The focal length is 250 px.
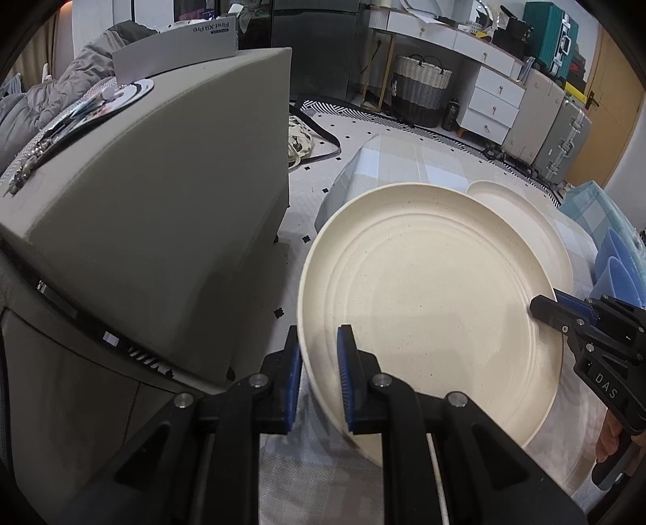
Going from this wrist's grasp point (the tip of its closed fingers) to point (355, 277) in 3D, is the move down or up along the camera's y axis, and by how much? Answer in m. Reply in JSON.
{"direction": "up", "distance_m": 0.028}

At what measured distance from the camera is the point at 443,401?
0.065 m

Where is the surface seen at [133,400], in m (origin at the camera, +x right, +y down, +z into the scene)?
(-0.186, 0.132, 0.165)

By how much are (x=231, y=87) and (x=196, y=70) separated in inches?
2.33

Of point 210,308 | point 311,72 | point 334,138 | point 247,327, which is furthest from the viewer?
point 311,72

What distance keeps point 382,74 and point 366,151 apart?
1.559m

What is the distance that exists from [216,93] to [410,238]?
20.9 centimetres

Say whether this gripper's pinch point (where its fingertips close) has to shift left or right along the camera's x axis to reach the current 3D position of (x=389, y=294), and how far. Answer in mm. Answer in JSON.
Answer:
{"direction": "right", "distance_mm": 43}

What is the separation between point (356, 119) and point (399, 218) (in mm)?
1318

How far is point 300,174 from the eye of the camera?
2.800 ft

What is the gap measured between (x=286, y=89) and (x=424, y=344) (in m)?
0.411

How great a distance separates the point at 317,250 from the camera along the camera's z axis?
0.453 feet

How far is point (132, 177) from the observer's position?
11.3 cm

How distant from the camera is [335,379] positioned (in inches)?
4.62

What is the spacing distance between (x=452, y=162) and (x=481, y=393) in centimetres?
36.0

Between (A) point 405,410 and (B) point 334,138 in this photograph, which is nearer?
(A) point 405,410

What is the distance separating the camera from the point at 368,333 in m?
0.136

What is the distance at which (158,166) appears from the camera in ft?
0.446

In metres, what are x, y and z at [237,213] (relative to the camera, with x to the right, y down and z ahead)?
(-0.107, -0.069, 0.301)

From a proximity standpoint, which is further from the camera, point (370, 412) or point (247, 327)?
point (247, 327)

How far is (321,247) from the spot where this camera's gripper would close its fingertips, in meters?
0.047

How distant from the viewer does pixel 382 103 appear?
4.533ft

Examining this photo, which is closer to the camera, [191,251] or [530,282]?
[530,282]

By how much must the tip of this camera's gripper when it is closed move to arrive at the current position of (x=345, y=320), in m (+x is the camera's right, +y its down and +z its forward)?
(0.014, -0.004, 0.008)

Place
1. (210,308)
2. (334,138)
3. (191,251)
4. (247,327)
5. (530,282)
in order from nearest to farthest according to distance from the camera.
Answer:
1. (530,282)
2. (191,251)
3. (210,308)
4. (247,327)
5. (334,138)

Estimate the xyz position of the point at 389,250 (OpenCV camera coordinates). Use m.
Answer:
(0.047, -0.011, 0.165)

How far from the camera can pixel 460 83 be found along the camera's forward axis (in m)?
1.079
